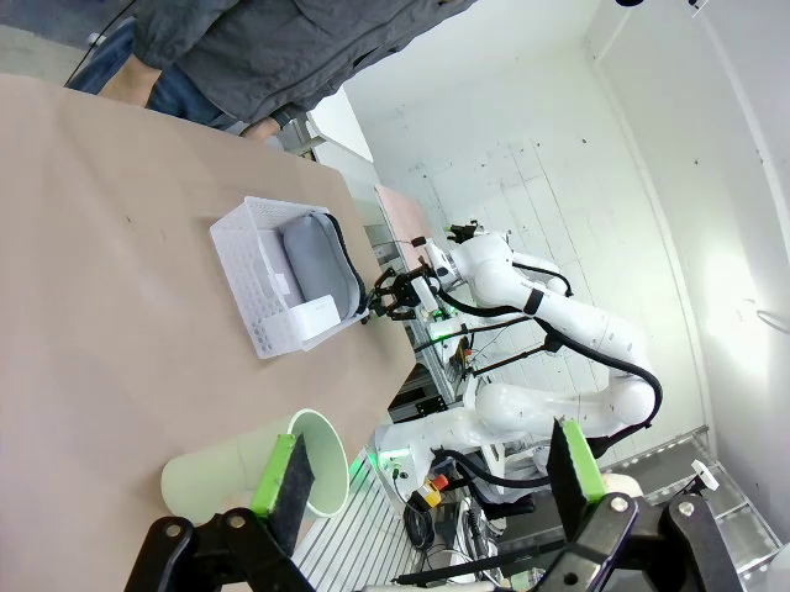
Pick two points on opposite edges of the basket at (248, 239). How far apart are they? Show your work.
True span ≈ 21.6 cm
Edges: (261, 199), (314, 345)
Apparent span = √((314 − 261)² + (345 − 199)²) = 155 px
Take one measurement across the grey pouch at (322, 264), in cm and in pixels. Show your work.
True span ≈ 18.6 cm
Edges: (302, 216), (345, 318)
Apparent span = √((345 − 302)² + (318 − 216)²) = 111 px
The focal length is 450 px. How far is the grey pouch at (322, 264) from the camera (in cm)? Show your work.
Depth = focal length × true span ÷ apparent span = 450 × 18.6 ÷ 111 = 75.4 cm
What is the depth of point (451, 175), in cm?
326.4
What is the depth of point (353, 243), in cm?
110.2
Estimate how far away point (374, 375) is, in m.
0.931
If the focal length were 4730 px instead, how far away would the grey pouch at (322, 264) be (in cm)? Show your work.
Depth = focal length × true span ÷ apparent span = 4730 × 18.6 ÷ 111 = 792.6 cm
